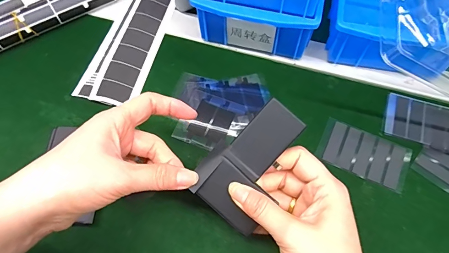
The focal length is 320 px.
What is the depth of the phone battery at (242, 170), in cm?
24.5
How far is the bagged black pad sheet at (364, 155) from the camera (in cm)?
32.2
